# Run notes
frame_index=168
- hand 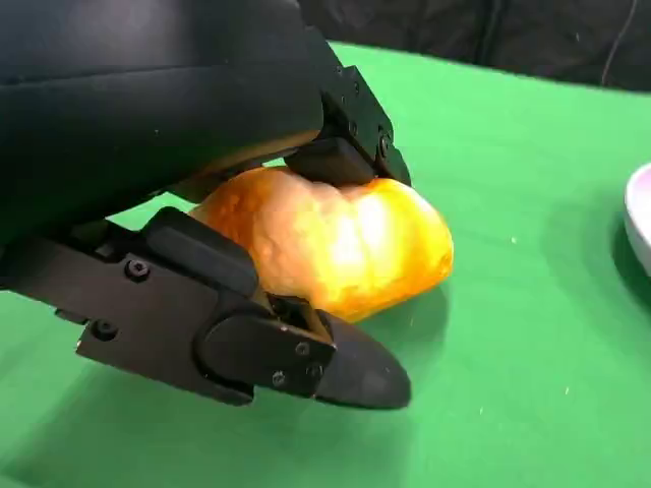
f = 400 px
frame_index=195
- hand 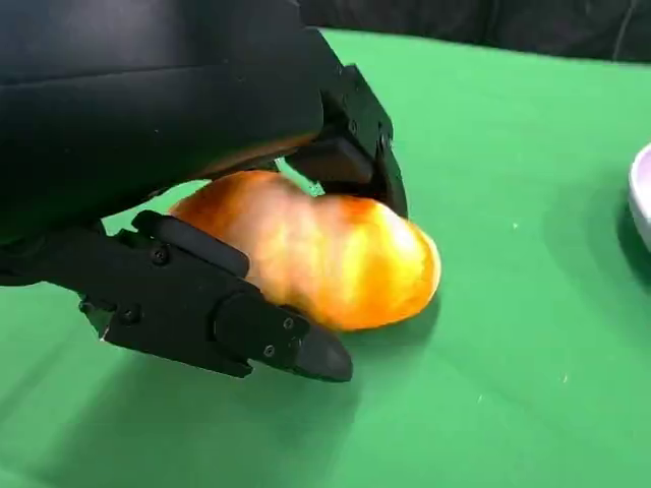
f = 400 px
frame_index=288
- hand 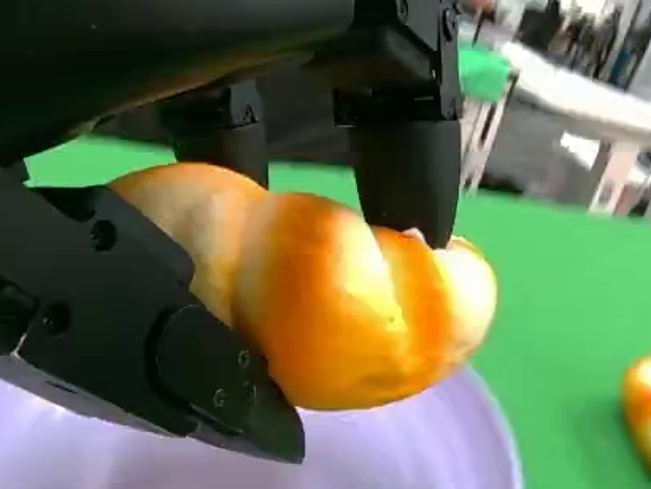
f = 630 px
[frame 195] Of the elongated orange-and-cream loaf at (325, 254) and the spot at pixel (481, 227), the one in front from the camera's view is the elongated orange-and-cream loaf at (325, 254).
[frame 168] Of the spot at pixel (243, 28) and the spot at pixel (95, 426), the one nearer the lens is the spot at pixel (243, 28).
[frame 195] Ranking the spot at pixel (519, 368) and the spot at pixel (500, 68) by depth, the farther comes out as the spot at pixel (500, 68).
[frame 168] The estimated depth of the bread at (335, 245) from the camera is 5.0 in.
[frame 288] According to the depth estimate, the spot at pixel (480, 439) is 9.0 in from the camera.
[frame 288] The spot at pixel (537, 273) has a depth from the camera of 17.1 in.
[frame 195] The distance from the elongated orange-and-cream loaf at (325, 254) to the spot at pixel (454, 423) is 2.9 in.
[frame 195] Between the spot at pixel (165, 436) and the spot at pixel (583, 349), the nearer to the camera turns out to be the spot at pixel (165, 436).
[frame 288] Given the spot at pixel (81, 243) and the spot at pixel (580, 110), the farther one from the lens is the spot at pixel (580, 110).
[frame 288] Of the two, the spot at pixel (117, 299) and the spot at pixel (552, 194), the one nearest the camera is the spot at pixel (117, 299).
